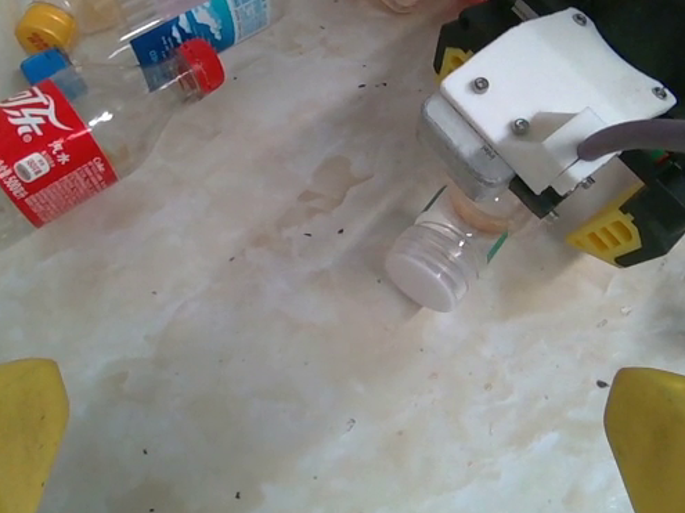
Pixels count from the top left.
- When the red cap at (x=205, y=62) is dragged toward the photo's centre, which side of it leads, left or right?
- Right
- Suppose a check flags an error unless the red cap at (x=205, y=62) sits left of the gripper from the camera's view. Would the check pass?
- Yes
